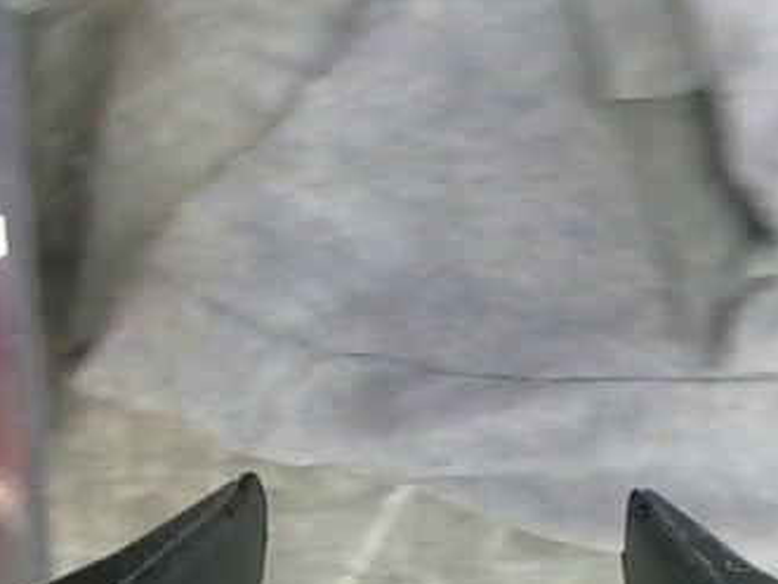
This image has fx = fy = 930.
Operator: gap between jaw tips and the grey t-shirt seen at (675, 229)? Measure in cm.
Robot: 10.7
